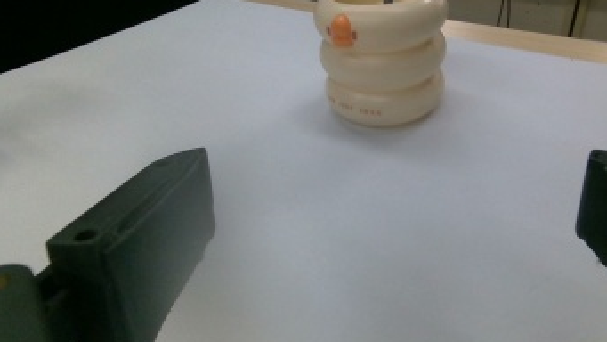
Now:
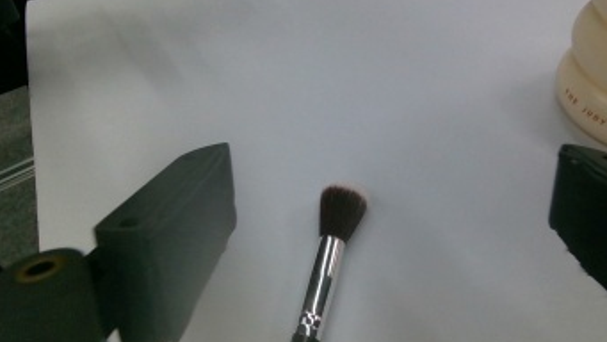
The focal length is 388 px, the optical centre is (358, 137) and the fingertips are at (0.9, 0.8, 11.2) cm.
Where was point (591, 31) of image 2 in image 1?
[327, 52]
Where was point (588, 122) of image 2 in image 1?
[346, 112]
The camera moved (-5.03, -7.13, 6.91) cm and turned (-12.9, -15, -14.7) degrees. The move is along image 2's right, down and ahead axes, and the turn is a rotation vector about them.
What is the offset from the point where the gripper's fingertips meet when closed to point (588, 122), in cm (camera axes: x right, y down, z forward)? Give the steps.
Same point in image 1: (346, 112)
Lens distortion: small
Without the rotation = (346, 112) rotated by (12.9, 15, 14.7) degrees = (469, 31)
Shift in x = 469 - 588 = -119 px
Pixels from centre = 469 - 358 = 111 px
Depth = (focal length * move right - pixels from centre * move ahead) / shift = (388 * (-5.03) - 111 * 6.91) / (-119) = (-1951.64 - 767.01) / (-119) = -2718.65 / (-119) = 22.8 cm
Right of the camera = (x - centre x) * depth / focal length = (588 - 358) * 22.8 / 388 = 13.5 cm
Down from the camera = (y - centre y) * depth / focal length = (122 - 137) * 22.8 / 388 = -0.9 cm
Offset = (right, down, depth) - fingertips = (13.5, -0.9, 22.8) - (0.9, 0.8, 11.2) = (12.6, -1.7, 11.6) cm
Between the fingers? no
